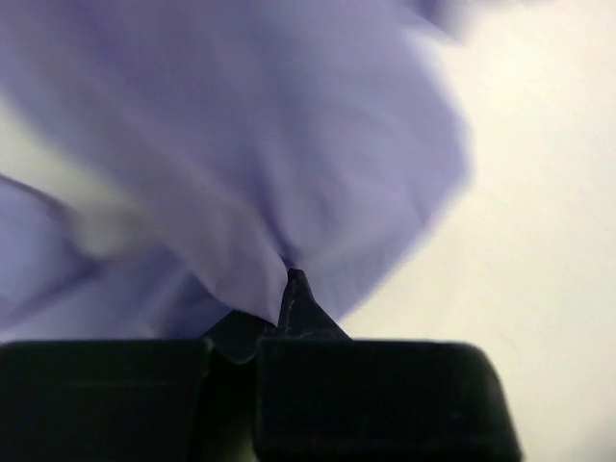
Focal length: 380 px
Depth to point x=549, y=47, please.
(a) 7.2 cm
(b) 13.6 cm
(b) 13.6 cm
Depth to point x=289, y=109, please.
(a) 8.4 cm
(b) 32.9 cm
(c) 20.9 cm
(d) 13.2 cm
(d) 13.2 cm
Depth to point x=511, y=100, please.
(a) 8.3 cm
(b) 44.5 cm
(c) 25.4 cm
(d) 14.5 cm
(d) 14.5 cm
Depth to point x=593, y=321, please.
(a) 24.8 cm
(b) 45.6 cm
(a) 24.8 cm
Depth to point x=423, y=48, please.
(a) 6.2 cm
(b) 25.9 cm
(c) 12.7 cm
(c) 12.7 cm
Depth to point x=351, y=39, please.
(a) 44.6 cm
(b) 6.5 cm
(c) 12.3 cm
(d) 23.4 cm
(c) 12.3 cm
